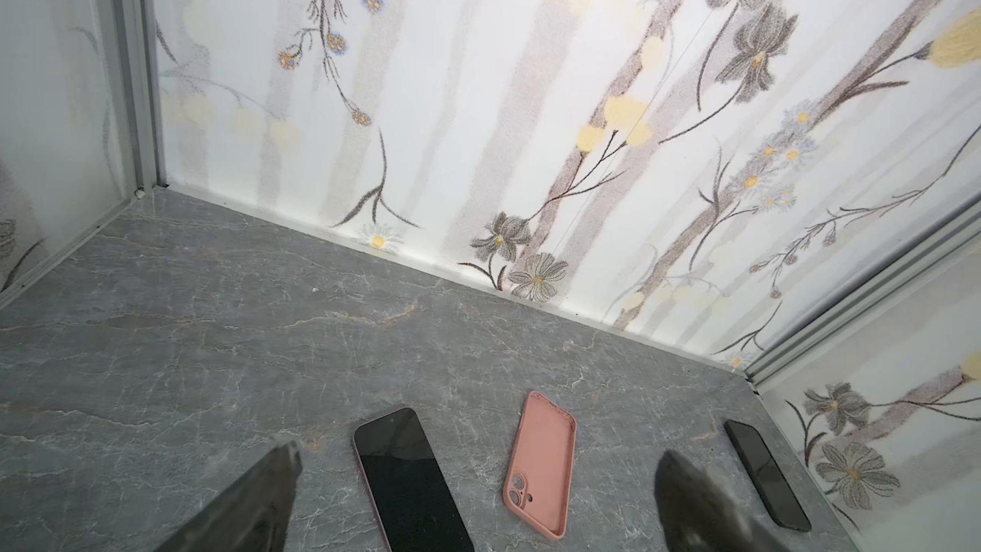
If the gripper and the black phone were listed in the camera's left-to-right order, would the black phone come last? No.
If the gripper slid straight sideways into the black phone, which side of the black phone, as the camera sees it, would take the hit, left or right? Right.
